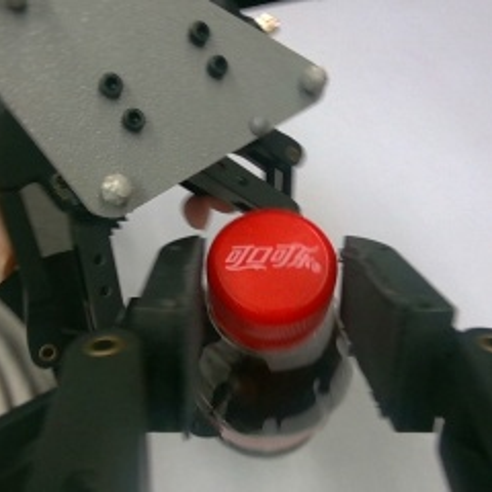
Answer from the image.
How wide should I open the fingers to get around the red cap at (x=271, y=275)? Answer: 2.5 centimeters
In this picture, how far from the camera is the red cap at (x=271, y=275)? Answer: 8.9 centimeters
